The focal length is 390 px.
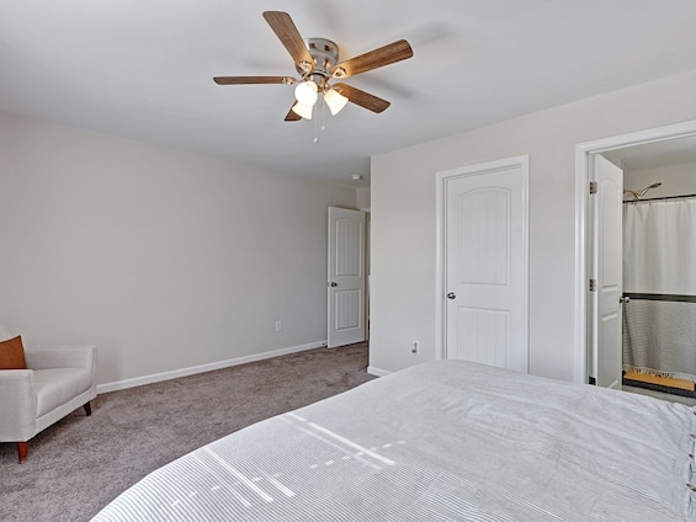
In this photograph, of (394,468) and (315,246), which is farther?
(315,246)

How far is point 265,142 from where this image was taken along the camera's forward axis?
370 centimetres

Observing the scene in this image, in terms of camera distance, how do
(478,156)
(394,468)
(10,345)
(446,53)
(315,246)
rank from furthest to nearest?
(315,246) → (478,156) → (10,345) → (446,53) → (394,468)

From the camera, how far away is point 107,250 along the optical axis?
357 centimetres

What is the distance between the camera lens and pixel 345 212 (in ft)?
18.5

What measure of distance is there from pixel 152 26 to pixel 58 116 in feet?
6.03

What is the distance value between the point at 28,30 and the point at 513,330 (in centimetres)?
363

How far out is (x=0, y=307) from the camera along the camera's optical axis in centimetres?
303

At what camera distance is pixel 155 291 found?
3.88 metres

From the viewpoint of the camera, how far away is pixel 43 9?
178 centimetres

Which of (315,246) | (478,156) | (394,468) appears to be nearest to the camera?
(394,468)

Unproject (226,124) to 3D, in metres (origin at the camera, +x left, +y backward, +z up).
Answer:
(1.02, -3.25, 1.14)

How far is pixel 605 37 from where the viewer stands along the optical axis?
2007 mm

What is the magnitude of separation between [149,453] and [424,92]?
2.91 m

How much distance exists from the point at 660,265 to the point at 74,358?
552cm

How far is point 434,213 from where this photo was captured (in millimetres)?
3669

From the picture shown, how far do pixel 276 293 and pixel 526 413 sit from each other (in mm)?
3834

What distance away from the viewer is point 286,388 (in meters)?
3.68

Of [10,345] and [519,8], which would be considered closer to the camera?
[519,8]

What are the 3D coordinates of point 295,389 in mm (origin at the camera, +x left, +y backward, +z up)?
(496, -3645, -1202)

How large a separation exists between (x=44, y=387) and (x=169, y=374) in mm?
1524

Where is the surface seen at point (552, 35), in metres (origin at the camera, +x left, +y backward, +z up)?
(-1.03, -1.98, 1.14)

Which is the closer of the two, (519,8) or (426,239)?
(519,8)
